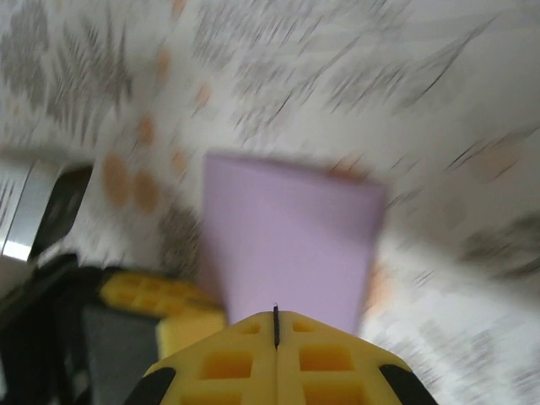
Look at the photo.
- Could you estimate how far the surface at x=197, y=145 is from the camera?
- Approximately 7.0 inches
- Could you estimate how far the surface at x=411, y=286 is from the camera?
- Approximately 4.5 inches
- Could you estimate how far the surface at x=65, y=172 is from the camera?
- Approximately 5.4 inches
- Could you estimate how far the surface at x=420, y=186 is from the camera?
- Approximately 4.3 inches
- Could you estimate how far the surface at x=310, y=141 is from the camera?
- Approximately 5.3 inches
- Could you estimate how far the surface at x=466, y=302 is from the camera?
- Approximately 4.1 inches
